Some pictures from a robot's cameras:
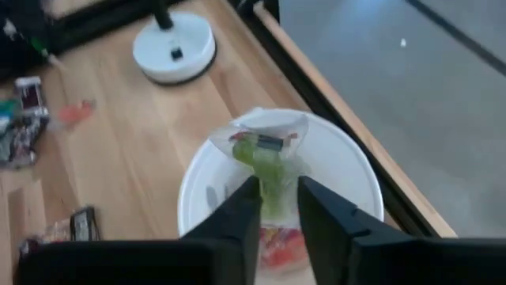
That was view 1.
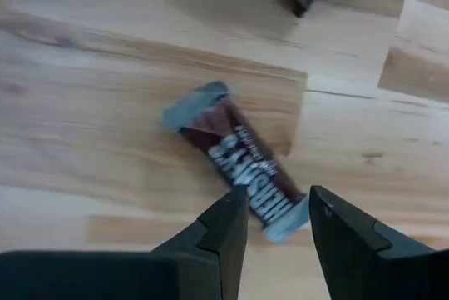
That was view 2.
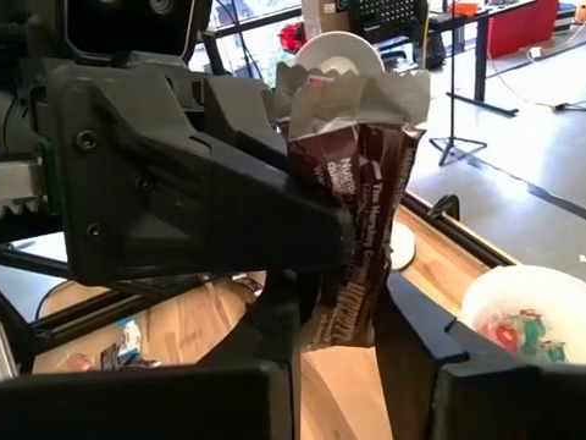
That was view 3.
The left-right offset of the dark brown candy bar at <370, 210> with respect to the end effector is 0.003 m to the right.
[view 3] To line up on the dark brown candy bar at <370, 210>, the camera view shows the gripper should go up.
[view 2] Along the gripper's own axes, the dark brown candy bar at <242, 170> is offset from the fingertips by 0.017 m to the left, 0.004 m up and 0.019 m forward.
